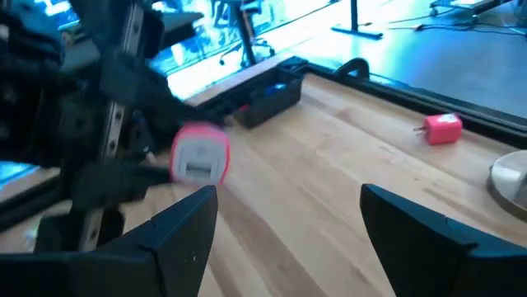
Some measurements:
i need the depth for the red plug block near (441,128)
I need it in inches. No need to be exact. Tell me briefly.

It's about 15 in away.

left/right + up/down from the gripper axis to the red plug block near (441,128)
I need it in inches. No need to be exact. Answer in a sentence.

It's 9 in right and 2 in down in the gripper's frame.

